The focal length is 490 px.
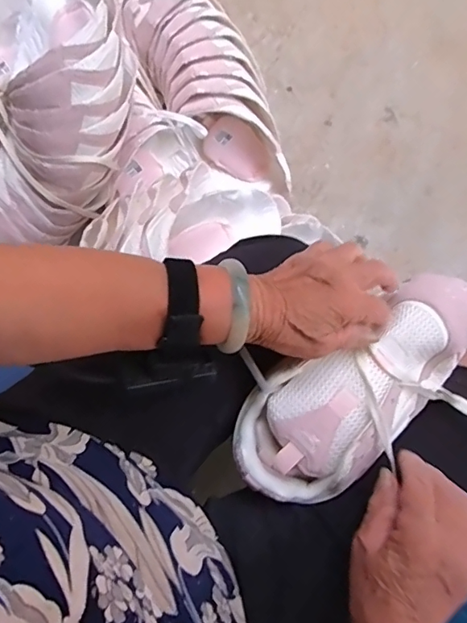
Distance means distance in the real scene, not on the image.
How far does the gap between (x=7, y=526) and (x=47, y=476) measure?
3.42 inches

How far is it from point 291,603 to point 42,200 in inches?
21.10

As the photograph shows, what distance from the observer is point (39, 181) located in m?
0.624

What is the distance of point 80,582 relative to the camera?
0.766 feet

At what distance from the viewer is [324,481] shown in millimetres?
399

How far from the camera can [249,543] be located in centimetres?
40.4

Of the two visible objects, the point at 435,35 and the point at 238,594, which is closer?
the point at 238,594

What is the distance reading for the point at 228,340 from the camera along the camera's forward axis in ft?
1.117

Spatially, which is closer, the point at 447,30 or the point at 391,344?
the point at 391,344

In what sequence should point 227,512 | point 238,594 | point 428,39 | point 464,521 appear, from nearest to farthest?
point 464,521
point 238,594
point 227,512
point 428,39

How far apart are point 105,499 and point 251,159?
0.623 metres

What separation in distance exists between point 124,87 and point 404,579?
59.7cm

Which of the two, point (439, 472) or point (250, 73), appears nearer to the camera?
point (439, 472)

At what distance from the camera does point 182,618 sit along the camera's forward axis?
0.993ft

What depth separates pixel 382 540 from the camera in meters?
0.325

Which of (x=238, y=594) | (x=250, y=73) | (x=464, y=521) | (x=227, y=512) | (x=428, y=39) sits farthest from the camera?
(x=428, y=39)

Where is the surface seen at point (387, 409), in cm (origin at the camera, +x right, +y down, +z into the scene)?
(12.1, 7.7, 38.7)

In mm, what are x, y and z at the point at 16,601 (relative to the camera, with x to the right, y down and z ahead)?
(-91, 121, 207)

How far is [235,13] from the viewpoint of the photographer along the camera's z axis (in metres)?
0.906

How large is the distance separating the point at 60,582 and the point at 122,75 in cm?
57.2

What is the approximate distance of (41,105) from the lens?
0.573 meters

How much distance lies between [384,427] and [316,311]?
0.119 metres

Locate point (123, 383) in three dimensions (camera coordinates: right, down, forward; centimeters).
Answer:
(-7.5, 4.9, 33.6)
